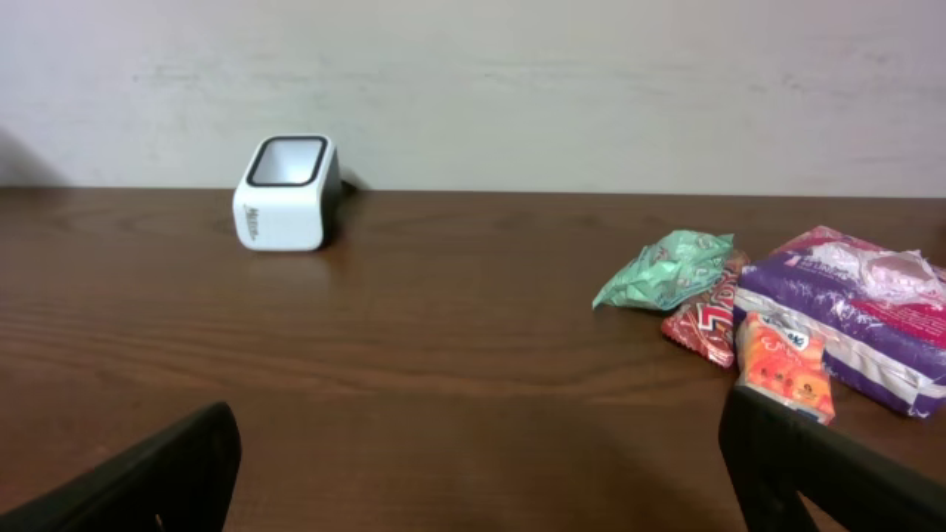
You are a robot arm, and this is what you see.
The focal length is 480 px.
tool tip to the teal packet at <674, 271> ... 32.5 centimetres.
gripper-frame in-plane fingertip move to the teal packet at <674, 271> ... Right by 16.0 centimetres, down by 9.0 centimetres.
